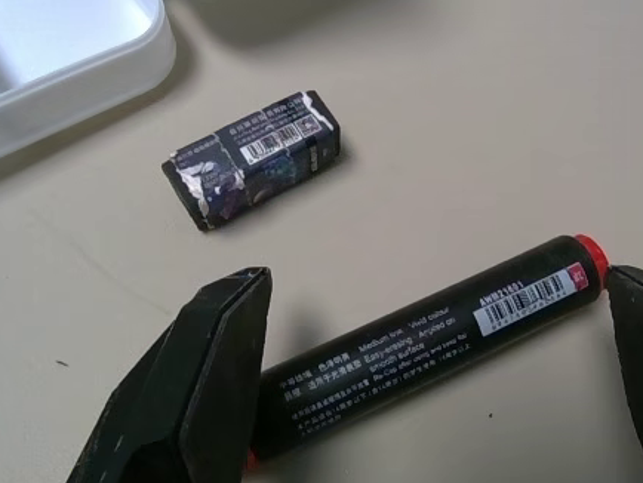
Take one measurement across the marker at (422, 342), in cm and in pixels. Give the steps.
Real size ≈ 1.8 cm
Edge pixels: (405, 306), (439, 377)
Size in the image = √((439 − 405)² + (377 − 306)²) = 79 px
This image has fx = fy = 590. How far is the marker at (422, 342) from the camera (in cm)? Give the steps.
Distance from the camera = focal length × real size / size in the image = 590 × 1.8 / 79 = 13.4 cm
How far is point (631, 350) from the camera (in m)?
0.110
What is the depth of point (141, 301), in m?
0.134
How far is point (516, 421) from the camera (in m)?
0.134
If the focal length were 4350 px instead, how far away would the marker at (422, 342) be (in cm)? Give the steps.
Distance from the camera = focal length × real size / size in the image = 4350 × 1.8 / 79 = 99.1 cm
